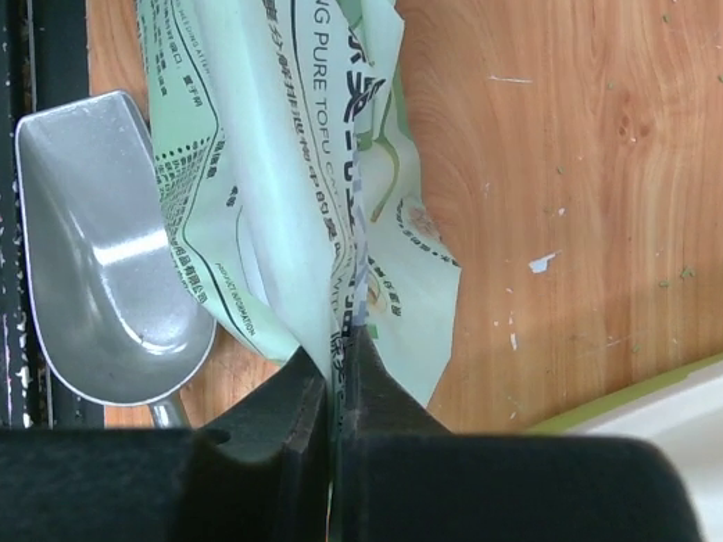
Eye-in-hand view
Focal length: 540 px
Prompt: I'm trying to figure out how much farther back the surface at x=262, y=24 is than the surface at x=518, y=458. Any idea (cm)?
Response: ~6.3 cm

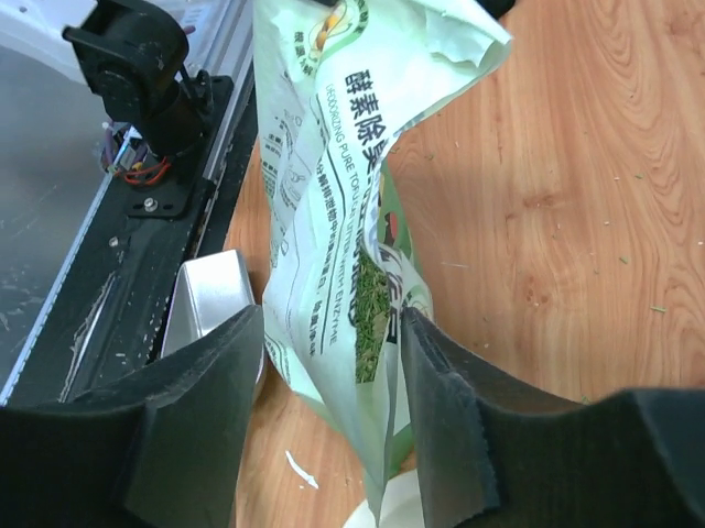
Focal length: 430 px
Prompt: I'm trying to figure out how much farther back the surface at x=145, y=250 is than the surface at x=130, y=36. Any idea (cm)?
Response: ~6.9 cm

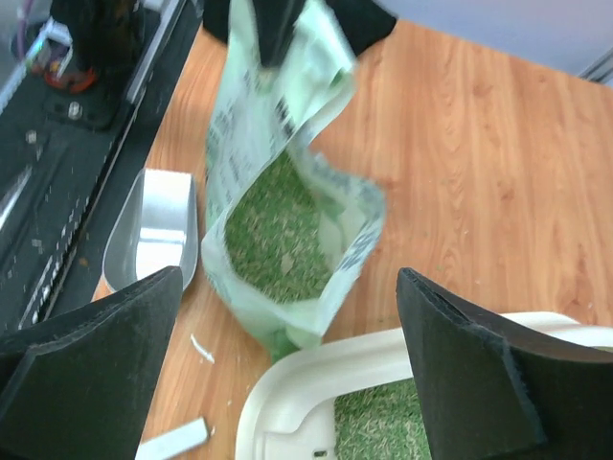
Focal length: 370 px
Prompt: I'm trying to figure out how much farther back the surface at x=527, y=84 is than the surface at x=371, y=179. Any idea (cm)?
Response: ~14.5 cm

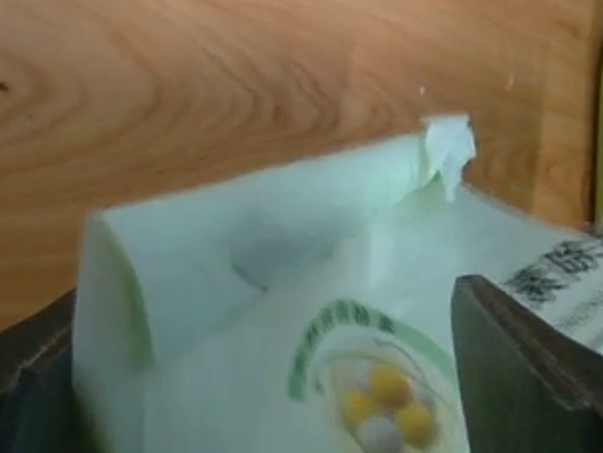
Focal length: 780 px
Prompt: I'm trying to figure out how much farther back the surface at x=560, y=129 is than the surface at x=119, y=76. Any idea (cm)?
Response: ~17.5 cm

